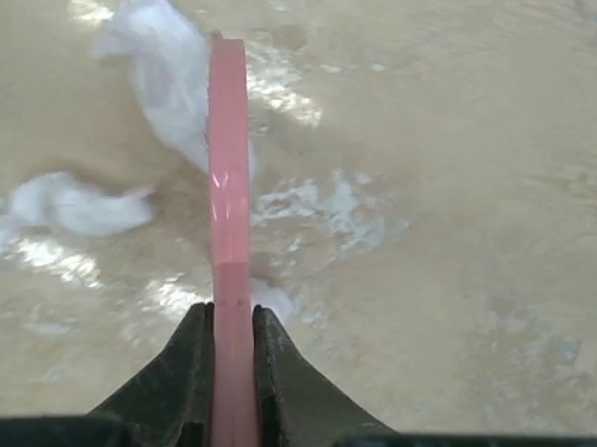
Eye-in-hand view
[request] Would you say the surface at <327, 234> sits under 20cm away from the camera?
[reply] no
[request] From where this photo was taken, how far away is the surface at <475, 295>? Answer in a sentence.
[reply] The depth of the surface at <475, 295> is 33.2cm.
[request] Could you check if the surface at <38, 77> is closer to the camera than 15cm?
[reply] no
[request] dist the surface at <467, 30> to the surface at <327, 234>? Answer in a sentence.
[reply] The segment joining the surface at <467, 30> and the surface at <327, 234> has a length of 11.8cm.
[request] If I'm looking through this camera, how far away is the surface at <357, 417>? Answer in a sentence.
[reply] As far as I can tell, the surface at <357, 417> is 8.3cm from the camera.
